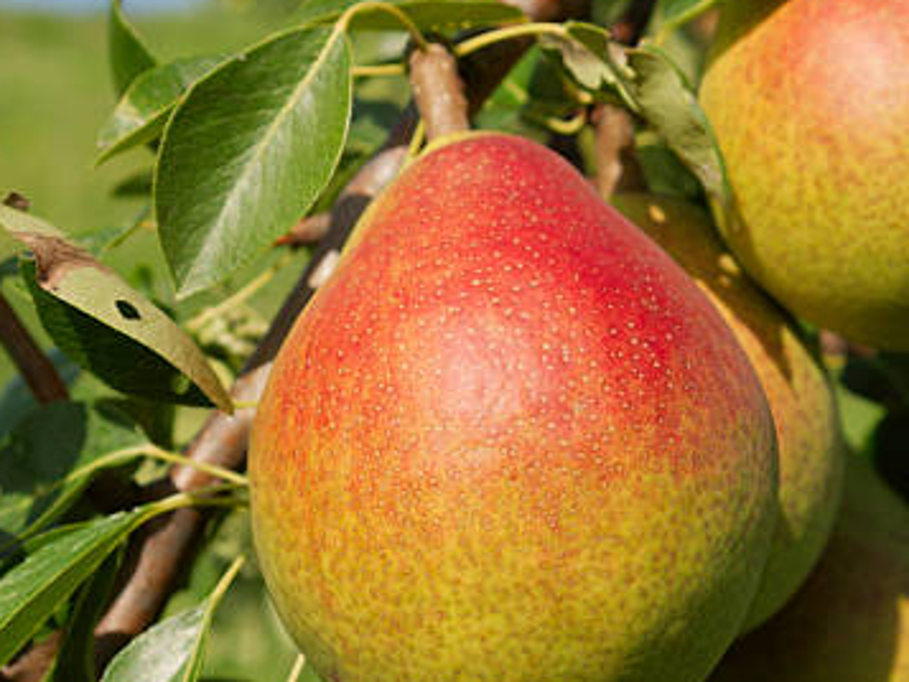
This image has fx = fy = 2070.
**Question:** Need depth of the ripe pear seen at (510, 464) from the camera. In centimetres, please.
**Answer:** 27.6 cm

**Question:** need distance the sunlit leaf seen at (108, 319) to the ripe pear seen at (510, 464)
In centimetres, please.
**Answer:** 6.7 cm

**Question:** What's the range from the camera to the sunlit leaf seen at (108, 319) (centimetres)?
**Answer:** 30.0 cm

